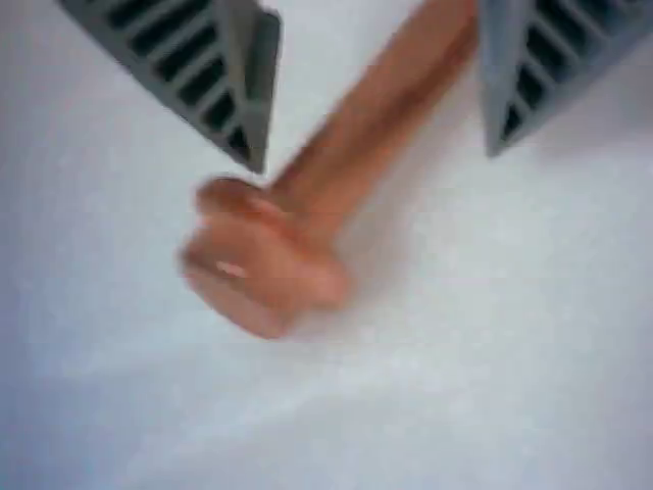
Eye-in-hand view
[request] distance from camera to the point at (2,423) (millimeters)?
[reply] 151
